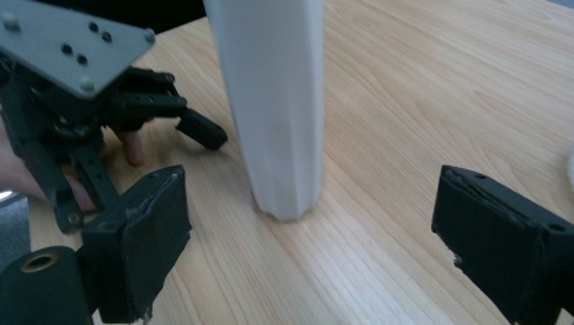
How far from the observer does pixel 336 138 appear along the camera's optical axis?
0.856 feet

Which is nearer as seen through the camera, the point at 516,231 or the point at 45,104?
the point at 516,231

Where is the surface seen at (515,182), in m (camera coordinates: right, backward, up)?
(0.167, -0.220, -0.015)

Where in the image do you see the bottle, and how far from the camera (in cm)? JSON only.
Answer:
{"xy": [271, 100], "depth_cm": 14.4}

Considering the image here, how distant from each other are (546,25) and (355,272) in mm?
364

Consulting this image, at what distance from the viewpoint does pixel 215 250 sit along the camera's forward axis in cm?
20.8

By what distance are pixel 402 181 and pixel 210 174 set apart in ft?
0.500

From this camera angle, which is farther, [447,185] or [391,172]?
[391,172]

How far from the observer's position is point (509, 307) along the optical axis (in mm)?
69

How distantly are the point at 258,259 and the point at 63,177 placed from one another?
127 mm

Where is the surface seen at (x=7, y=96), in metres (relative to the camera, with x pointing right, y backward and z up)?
(-0.151, -0.160, 0.036)

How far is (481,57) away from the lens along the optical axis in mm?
313

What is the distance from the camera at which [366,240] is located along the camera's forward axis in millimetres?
203

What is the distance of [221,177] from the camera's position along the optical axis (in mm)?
245

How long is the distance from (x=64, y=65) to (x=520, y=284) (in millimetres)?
187

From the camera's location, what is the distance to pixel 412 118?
26.8 cm

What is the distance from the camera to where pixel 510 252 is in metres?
0.068

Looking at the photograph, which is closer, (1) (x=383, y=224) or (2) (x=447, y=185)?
(2) (x=447, y=185)
